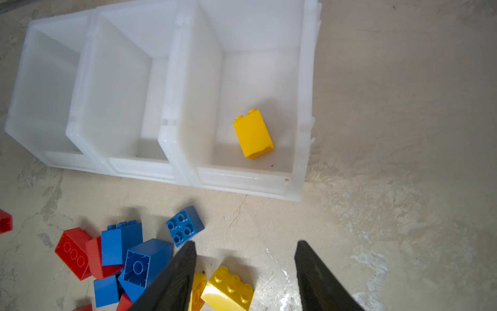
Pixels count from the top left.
- If y increases upward from the bottom of the image, is the y of the square blue brick at pixel <185, 225> minus the y of the square yellow brick at pixel <256, 143> positive or negative?
= negative
- If the items were listed from top to bottom as they appear in the image, would the square blue brick at pixel <185, 225> come after the square yellow brick at pixel <256, 143>?
= yes
